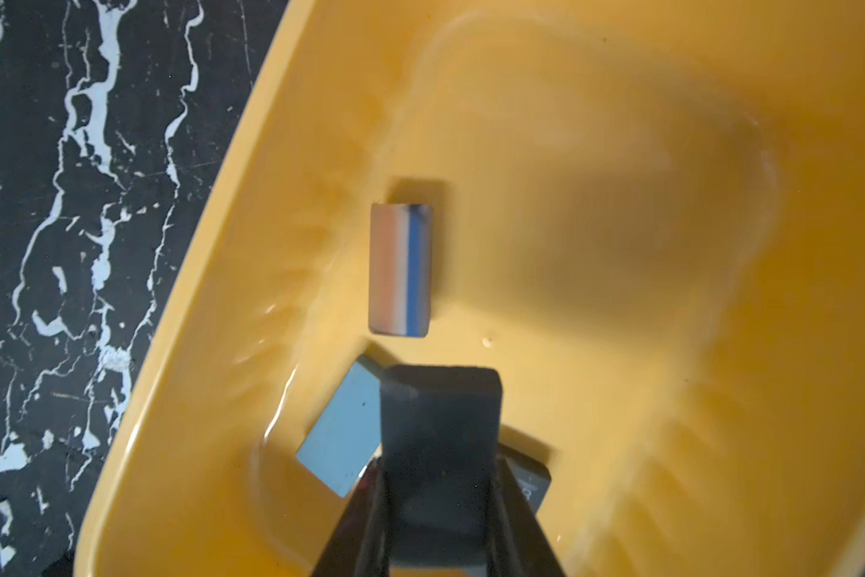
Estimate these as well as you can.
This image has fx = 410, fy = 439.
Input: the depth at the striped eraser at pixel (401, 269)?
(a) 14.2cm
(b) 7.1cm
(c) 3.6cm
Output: (a) 14.2cm
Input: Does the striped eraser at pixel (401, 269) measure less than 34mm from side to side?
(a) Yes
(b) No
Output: (a) Yes
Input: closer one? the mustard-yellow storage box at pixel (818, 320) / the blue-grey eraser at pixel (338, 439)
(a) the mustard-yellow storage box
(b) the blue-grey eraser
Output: (a) the mustard-yellow storage box
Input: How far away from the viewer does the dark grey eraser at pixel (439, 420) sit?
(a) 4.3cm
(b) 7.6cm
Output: (b) 7.6cm
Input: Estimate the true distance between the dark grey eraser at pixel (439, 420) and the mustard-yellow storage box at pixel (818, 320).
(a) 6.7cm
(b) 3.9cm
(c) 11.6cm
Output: (c) 11.6cm
